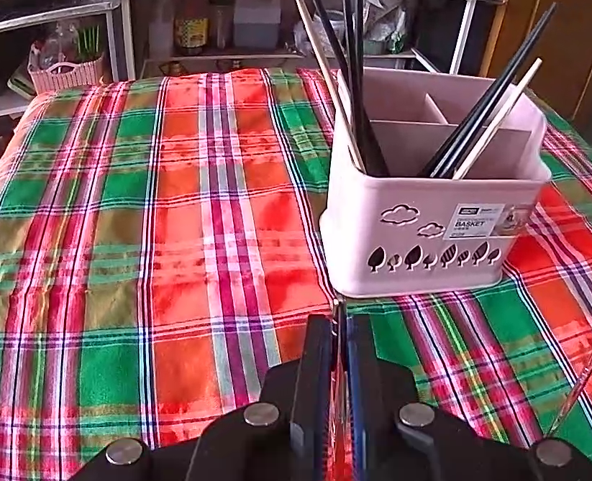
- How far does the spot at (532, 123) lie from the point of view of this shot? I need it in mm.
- 289 mm
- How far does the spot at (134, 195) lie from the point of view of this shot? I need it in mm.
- 390 mm
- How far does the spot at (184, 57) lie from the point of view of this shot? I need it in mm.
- 1384 mm
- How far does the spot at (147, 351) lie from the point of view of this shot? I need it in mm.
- 284 mm
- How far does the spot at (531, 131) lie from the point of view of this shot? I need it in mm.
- 292 mm
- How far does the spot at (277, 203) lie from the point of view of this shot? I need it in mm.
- 390 mm
